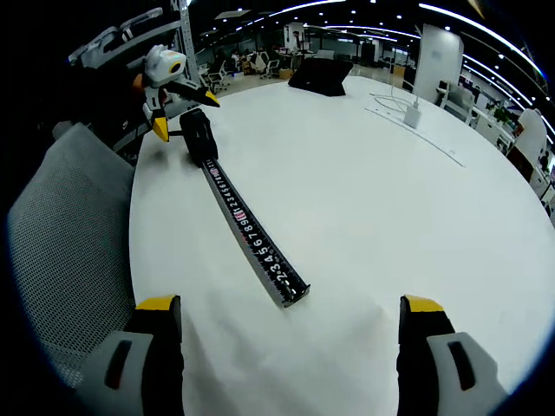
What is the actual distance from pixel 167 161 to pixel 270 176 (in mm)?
229

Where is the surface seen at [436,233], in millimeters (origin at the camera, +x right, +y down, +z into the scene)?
(184, 25, 166)

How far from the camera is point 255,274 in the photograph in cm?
15.9

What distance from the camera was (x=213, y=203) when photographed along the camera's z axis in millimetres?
218

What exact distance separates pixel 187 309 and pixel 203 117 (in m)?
0.258

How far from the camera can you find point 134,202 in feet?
0.783

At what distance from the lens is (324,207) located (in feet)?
0.663

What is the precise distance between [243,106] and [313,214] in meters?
0.429

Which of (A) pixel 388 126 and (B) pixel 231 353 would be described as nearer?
(B) pixel 231 353

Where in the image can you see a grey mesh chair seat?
(62,234)

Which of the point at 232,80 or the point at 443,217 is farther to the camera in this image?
the point at 232,80

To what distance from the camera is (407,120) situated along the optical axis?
1.105ft

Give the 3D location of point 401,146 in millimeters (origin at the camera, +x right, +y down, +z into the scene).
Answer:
(222, -126, 282)

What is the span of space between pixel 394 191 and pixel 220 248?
22.2 centimetres

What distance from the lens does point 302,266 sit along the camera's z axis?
0.161m

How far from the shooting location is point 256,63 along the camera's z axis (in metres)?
3.830

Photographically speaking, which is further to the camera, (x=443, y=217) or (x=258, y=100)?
(x=258, y=100)

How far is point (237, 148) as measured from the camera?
0.297 metres
